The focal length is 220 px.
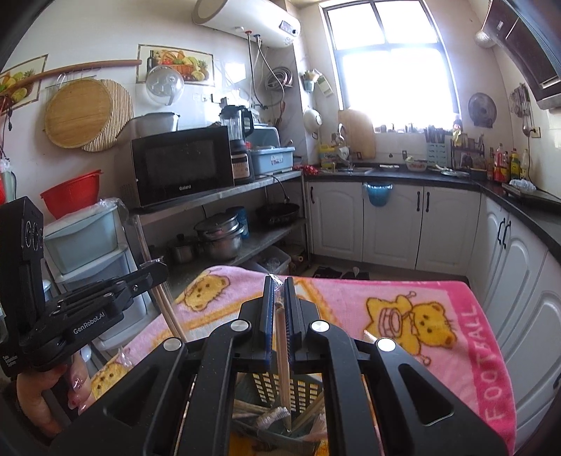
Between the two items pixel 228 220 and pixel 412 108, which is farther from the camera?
pixel 412 108

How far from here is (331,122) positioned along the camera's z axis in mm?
1777

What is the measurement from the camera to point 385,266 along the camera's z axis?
55.70 inches

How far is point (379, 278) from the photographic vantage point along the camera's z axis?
56.09 inches

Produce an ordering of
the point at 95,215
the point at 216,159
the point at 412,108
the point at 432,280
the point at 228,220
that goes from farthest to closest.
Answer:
the point at 412,108 → the point at 432,280 → the point at 228,220 → the point at 216,159 → the point at 95,215

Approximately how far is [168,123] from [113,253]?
0.54 m

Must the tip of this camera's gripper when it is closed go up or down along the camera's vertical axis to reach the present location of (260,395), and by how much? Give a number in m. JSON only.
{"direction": "down", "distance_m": 0.176}

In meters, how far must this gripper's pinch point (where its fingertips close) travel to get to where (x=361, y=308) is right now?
0.39

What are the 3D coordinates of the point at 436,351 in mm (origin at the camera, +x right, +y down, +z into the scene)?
(295, 225, 273)

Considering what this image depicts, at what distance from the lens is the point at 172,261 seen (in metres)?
1.04

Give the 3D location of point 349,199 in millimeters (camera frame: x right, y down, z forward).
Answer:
(483, -212, 1403)

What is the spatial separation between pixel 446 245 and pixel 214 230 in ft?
4.60

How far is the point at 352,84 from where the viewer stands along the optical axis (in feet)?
5.32

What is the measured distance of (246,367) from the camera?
0.07m

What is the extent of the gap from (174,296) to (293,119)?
1.62 metres

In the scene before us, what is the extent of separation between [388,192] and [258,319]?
1304 mm

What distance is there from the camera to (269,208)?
1626mm

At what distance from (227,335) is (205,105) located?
1487mm

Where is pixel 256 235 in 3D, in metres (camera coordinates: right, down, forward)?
(-0.140, 0.031, 1.339)

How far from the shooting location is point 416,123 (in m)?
1.40

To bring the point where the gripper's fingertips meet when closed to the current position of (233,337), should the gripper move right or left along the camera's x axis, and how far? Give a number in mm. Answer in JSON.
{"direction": "left", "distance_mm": 18}

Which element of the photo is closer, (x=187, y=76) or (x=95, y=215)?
(x=95, y=215)

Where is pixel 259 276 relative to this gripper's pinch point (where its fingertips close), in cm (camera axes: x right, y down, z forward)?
(-5.8, 10.0, 50.0)

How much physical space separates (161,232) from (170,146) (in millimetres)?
564

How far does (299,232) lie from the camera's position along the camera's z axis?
168.5 cm

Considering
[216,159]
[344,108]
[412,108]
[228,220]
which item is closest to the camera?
[216,159]

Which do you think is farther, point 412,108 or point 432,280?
point 412,108
